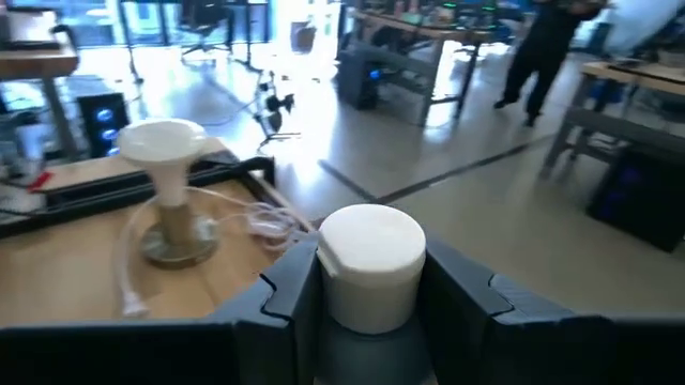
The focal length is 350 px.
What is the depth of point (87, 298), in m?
0.40
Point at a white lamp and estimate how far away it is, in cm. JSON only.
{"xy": [161, 143], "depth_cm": 38.0}
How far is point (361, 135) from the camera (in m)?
3.05
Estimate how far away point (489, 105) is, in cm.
403.0
